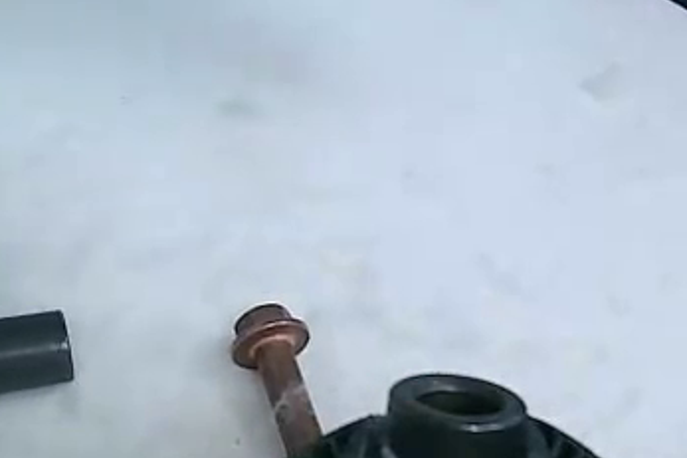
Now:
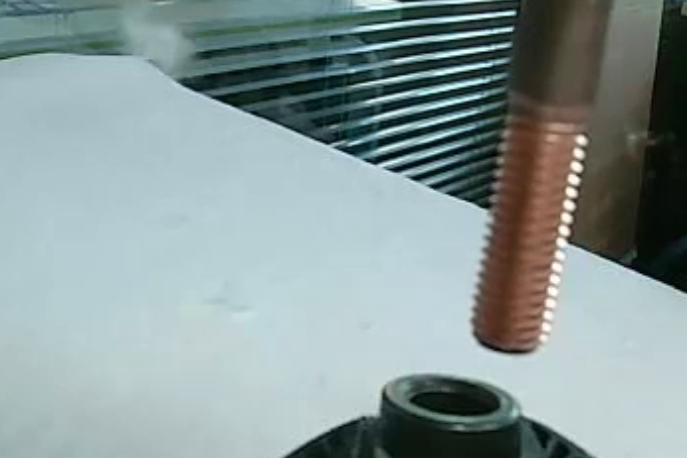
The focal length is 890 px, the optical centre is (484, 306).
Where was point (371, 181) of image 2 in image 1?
out of view
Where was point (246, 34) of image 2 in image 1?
out of view
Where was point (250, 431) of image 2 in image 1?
[12, 64]
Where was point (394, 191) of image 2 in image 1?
out of view
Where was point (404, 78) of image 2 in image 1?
out of view
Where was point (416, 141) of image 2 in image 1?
out of view
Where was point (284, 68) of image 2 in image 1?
out of view
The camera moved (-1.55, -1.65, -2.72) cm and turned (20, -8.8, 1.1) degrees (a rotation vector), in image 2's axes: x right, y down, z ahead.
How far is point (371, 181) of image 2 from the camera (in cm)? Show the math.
Match in image 1: out of view, so can't triangulate
Estimated depth ≈ 60.5 cm
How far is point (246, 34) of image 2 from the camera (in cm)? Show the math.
Match in image 1: out of view, so can't triangulate
Estimated depth ≈ 96.1 cm
